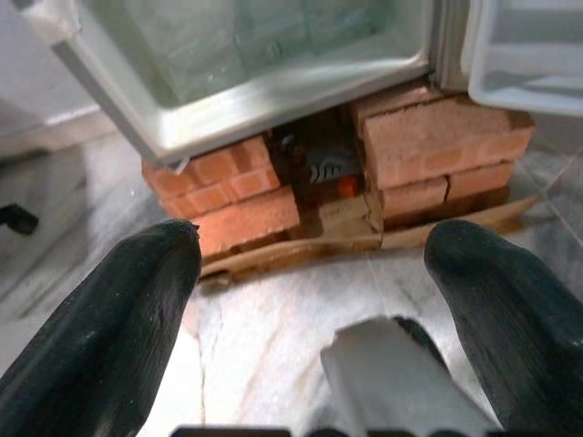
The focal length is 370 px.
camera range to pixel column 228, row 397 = 57.2 cm.
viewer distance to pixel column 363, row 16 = 53.9 cm.
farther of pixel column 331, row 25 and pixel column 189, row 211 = Pixel column 189, row 211.
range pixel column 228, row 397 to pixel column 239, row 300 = 15.6 cm.
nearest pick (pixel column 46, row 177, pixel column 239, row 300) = Pixel column 239, row 300.
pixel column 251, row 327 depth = 62.5 cm.
